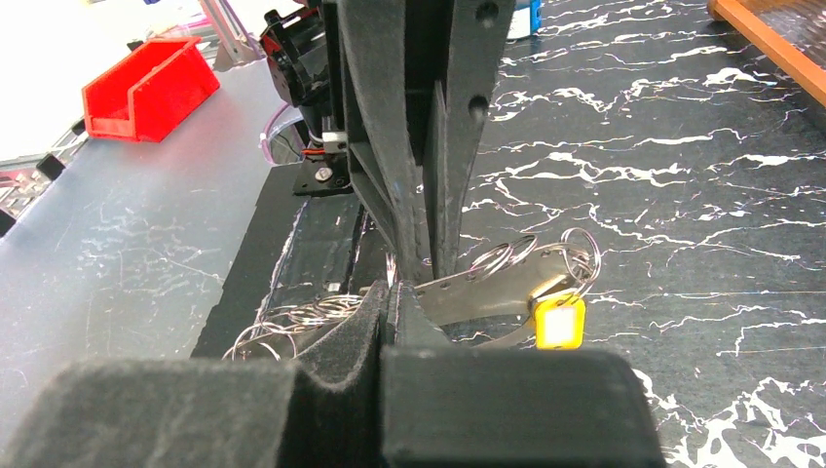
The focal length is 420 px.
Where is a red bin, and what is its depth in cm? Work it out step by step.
Location: (141, 97)
Opposite edges: (92, 136), (200, 56)
Size in the image = √((200 − 92)² + (136 − 56)²) = 134 px
Real size ≈ 19.5 cm
Depth = focal length × real size ÷ size in the image = 420 × 19.5 ÷ 134 = 61.1 cm
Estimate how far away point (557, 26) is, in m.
0.555
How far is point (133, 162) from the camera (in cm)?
59.1
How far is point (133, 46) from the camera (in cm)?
85.8
